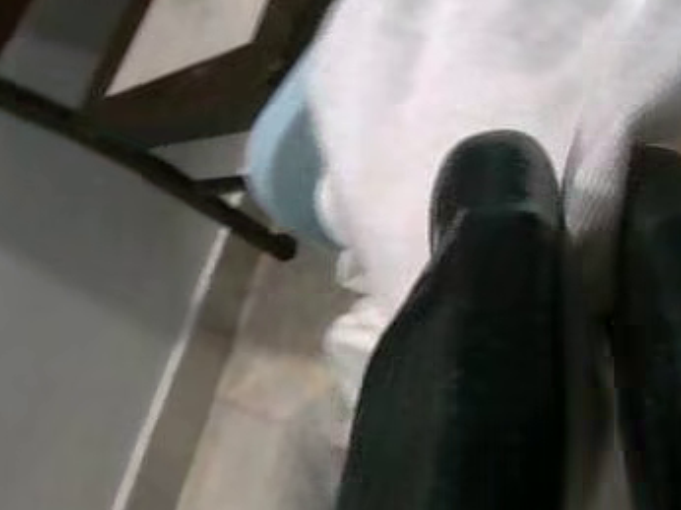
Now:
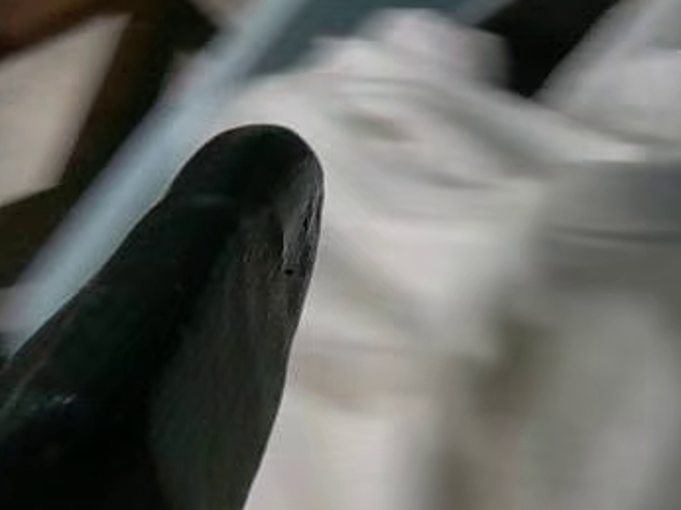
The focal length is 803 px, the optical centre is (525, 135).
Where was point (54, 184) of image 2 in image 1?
[253, 40]
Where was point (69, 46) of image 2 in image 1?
out of view
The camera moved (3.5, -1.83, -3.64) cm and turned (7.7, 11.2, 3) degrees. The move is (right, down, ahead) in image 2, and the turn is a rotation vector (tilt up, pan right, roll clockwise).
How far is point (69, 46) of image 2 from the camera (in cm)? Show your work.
Same point in image 1: out of view, so can't triangulate
Depth ≈ 91.0 cm
